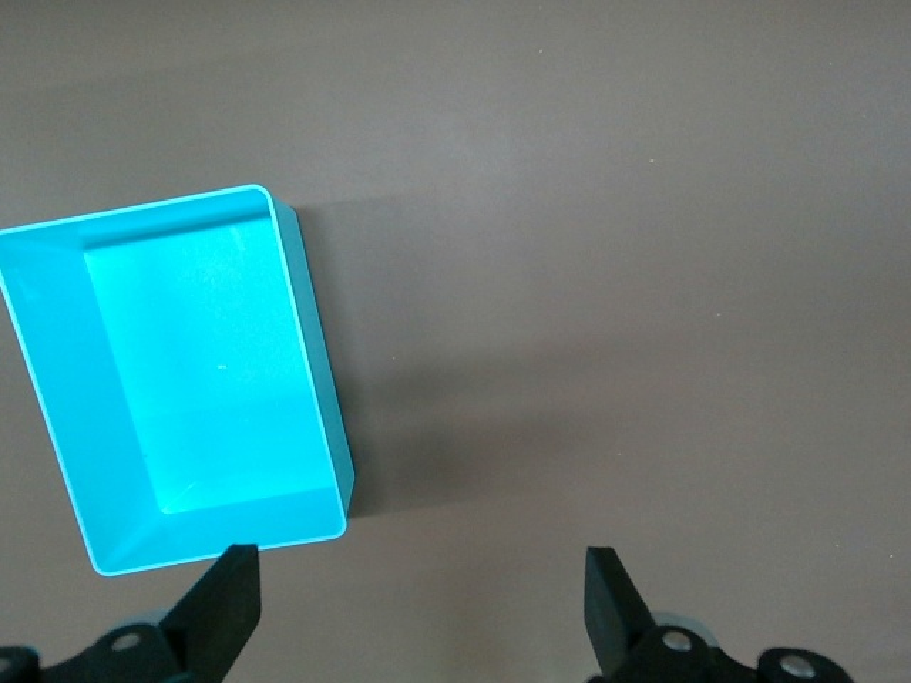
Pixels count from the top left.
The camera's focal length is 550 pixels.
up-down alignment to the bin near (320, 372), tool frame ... Up 7 mm
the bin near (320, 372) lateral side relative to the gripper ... Left
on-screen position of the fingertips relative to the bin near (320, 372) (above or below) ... Below
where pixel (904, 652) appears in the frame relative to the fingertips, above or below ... Below
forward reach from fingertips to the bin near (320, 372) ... 365 mm
